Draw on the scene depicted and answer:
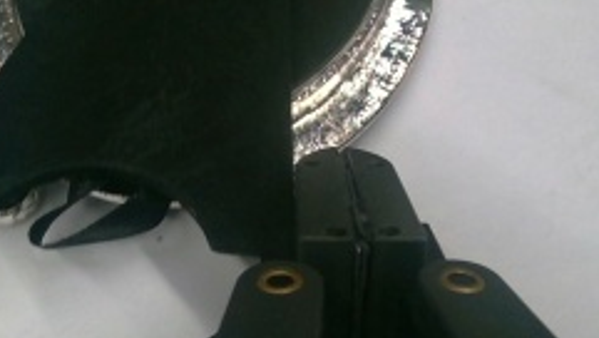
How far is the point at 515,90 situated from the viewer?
5.51 inches

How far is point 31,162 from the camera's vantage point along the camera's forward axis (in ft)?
0.339

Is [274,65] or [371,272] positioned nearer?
[371,272]

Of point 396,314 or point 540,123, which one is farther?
point 540,123

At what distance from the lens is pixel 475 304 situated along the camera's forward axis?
2.56 inches

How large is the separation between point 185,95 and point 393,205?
48 millimetres

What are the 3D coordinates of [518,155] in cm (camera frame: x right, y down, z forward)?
(5.2, -0.3, 13.0)

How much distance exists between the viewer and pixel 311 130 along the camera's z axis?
10.9 centimetres

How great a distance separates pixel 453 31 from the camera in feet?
0.488

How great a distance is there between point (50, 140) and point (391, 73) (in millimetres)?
80

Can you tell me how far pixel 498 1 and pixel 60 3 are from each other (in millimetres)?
118

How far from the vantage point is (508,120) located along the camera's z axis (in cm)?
13.5

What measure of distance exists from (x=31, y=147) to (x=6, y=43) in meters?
0.039

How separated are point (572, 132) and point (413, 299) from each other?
3.46 inches

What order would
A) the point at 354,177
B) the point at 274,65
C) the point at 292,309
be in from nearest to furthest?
the point at 292,309 → the point at 354,177 → the point at 274,65

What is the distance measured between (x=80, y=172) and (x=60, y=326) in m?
0.030

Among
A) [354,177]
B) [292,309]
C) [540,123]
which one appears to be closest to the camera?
[292,309]

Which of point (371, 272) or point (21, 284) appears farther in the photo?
point (21, 284)

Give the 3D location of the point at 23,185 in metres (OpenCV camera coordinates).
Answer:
(-0.053, 0.003, 0.103)

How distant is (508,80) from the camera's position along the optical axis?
0.465 ft

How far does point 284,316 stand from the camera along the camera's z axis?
6.3 centimetres

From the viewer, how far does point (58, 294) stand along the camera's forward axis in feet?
0.342

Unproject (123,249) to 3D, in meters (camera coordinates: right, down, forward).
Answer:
(-0.036, 0.016, 0.110)
